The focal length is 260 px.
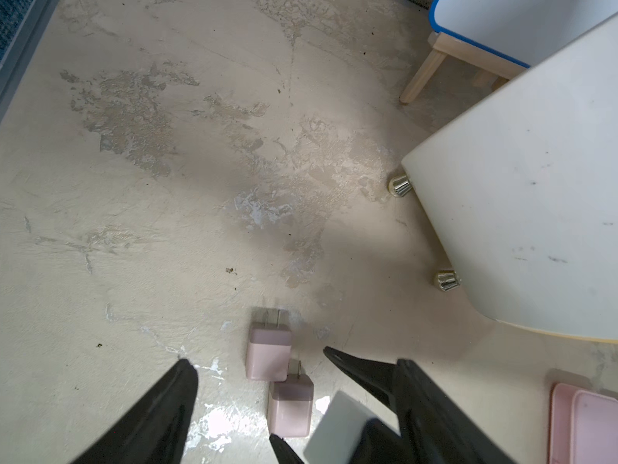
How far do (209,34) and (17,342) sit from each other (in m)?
0.351

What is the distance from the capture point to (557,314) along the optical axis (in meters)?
0.192

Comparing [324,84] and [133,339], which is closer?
[133,339]

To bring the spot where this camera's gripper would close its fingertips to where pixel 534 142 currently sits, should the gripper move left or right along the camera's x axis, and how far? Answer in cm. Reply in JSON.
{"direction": "right", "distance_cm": 14.5}

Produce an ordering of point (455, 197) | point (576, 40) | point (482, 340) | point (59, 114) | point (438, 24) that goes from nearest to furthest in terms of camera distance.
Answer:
point (576, 40), point (455, 197), point (59, 114), point (438, 24), point (482, 340)

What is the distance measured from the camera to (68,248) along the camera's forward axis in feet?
0.775

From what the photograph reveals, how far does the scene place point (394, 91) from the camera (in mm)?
365

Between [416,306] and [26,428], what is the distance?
39.3 cm

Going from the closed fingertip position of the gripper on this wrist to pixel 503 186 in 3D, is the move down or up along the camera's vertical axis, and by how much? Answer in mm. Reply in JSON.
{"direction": "up", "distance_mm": 79}

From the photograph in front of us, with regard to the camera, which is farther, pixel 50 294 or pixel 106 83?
pixel 106 83

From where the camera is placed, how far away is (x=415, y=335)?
12.63 inches

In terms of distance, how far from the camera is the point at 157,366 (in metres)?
0.244

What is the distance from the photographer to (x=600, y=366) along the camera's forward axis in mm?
393

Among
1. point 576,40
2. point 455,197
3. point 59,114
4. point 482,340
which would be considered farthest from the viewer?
point 482,340

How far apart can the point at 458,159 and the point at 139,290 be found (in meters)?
0.307

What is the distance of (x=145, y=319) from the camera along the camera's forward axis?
24.6cm

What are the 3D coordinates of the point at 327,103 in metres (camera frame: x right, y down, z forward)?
(0.023, -0.155, 0.332)

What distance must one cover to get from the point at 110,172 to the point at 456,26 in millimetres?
403

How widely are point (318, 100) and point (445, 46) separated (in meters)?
0.153

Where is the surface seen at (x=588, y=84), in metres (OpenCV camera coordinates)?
(0.153, -0.076, 0.146)

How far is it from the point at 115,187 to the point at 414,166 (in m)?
0.300

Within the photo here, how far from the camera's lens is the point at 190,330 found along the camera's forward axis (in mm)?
255

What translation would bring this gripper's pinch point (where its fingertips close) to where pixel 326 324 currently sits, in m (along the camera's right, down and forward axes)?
(0.021, 0.048, 0.196)

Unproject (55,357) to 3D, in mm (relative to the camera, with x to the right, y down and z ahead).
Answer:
(-225, 104, 224)

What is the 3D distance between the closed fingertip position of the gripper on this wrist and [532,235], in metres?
0.188

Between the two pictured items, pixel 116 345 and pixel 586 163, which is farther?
pixel 116 345

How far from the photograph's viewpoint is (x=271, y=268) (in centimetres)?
28.4
